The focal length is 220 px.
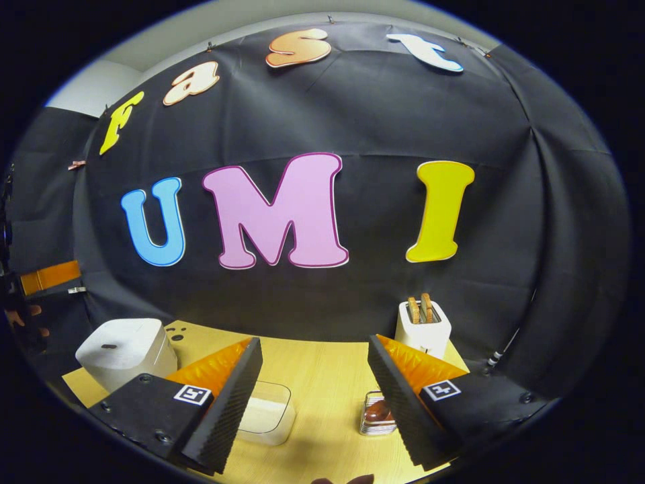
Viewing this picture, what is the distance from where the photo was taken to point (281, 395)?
0.396 metres

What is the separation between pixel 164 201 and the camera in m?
0.490

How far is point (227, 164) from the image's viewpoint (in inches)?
18.47

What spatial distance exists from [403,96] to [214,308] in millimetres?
943

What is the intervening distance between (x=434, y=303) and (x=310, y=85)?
2.546ft

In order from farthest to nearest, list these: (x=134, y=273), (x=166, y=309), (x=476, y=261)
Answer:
(x=166, y=309), (x=134, y=273), (x=476, y=261)

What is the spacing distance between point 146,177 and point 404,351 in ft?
2.483

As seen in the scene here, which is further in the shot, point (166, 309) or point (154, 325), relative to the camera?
point (166, 309)

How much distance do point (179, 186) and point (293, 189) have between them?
329mm

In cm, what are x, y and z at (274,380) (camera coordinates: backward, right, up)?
(-45.9, -12.2, -42.5)

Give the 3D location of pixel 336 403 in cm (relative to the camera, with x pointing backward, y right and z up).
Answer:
(-36.4, 4.3, -42.1)

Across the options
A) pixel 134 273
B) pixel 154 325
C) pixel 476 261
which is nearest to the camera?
pixel 154 325

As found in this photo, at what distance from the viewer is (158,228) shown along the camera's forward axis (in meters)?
0.519

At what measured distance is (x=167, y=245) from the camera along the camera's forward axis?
535mm

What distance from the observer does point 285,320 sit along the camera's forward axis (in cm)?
63.8

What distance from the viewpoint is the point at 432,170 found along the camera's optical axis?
44.4cm

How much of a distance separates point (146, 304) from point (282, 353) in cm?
64.5

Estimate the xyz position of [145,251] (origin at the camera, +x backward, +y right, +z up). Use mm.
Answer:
(-548, -596, -32)

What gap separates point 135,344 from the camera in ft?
0.961

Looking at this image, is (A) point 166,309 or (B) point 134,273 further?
(A) point 166,309

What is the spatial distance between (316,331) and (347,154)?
1.947 feet

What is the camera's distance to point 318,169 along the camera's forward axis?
18.15 inches

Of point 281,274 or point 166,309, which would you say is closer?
point 281,274
